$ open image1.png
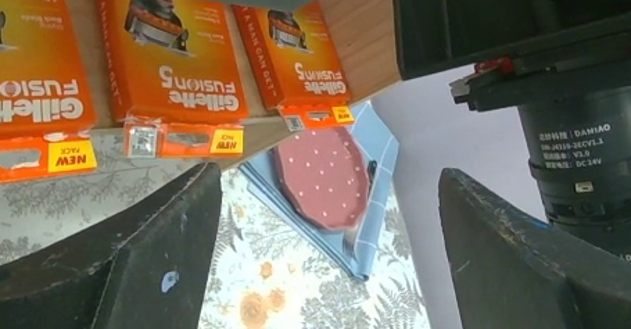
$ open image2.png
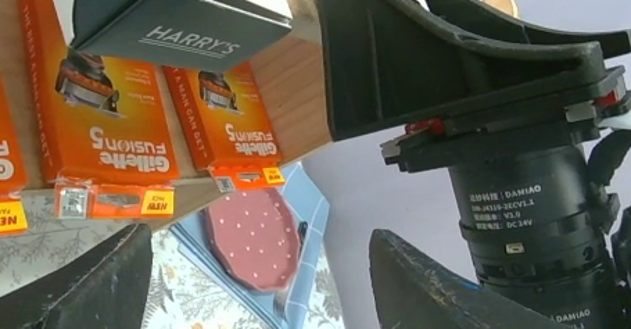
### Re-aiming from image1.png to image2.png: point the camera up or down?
Up

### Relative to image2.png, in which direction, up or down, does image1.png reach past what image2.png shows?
Down

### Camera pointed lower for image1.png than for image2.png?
Yes

